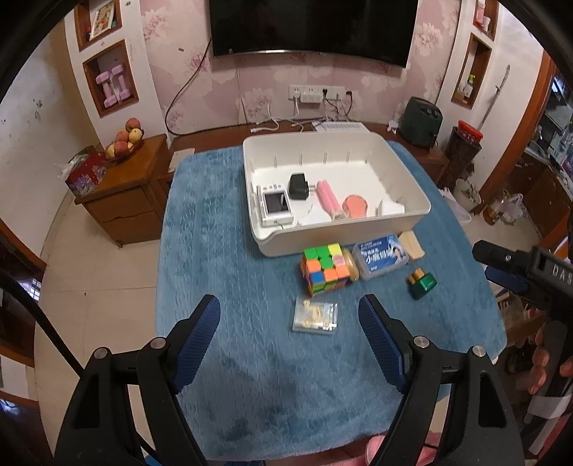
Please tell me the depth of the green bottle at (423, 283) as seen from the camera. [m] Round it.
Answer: ~0.30 m.
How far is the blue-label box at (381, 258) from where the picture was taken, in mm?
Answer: ~326 mm.
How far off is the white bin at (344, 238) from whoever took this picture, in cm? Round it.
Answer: ~34 cm.
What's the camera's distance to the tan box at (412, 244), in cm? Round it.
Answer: ~35 cm.
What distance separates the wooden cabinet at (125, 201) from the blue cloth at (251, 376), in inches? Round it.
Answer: ~39 in.
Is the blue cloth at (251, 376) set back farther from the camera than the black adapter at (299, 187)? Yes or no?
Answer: No.
